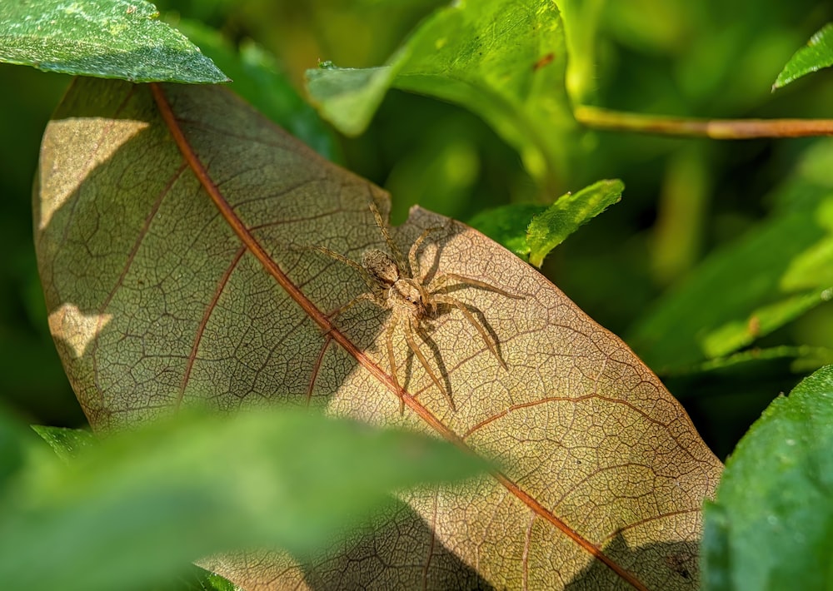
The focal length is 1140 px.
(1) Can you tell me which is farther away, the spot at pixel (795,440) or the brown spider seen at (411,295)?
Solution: Probably the brown spider seen at (411,295).
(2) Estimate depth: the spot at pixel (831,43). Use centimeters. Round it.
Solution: Estimated at 14 centimeters.
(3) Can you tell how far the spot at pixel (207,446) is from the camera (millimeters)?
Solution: Its depth is about 93 millimeters.
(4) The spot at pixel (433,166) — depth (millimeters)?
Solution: Somewhere near 211 millimeters.
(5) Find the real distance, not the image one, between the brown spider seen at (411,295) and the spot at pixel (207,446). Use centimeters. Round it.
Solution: That's roughly 7 centimeters.
